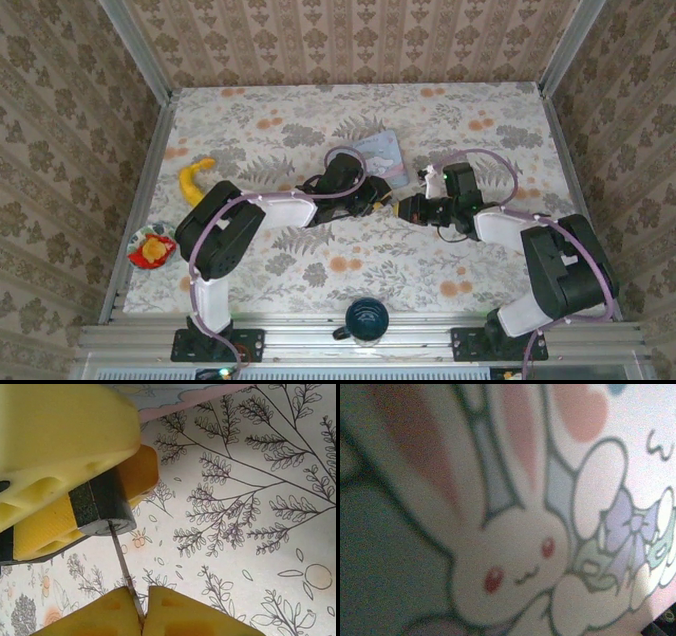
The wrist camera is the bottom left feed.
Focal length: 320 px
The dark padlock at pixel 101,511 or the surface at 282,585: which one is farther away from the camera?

surface at 282,585

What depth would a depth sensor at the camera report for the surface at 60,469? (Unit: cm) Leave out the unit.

7.4

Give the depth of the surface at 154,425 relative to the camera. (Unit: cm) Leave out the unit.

17.8

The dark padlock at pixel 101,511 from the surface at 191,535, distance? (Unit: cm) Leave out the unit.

7.5

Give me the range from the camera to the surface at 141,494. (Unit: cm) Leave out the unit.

12.2

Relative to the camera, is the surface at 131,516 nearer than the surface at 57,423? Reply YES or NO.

NO

